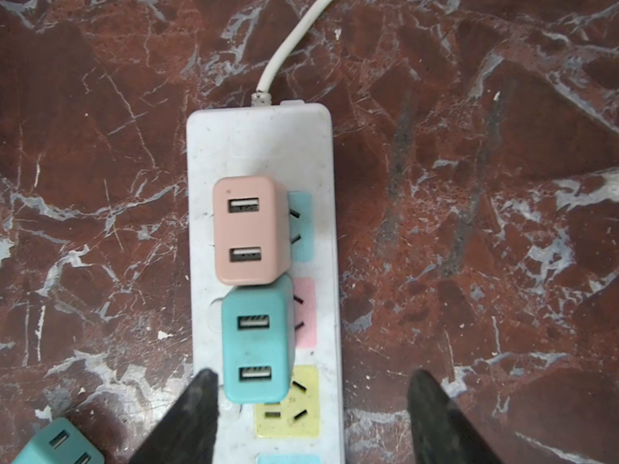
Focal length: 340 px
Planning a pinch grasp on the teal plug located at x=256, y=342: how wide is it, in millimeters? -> About 28 millimeters across.
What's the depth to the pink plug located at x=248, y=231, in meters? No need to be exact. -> Its depth is about 0.13 meters.
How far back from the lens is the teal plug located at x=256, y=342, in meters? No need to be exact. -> The depth is 0.13 meters.
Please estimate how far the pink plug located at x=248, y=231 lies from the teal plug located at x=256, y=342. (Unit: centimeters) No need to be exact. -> ~4 centimeters
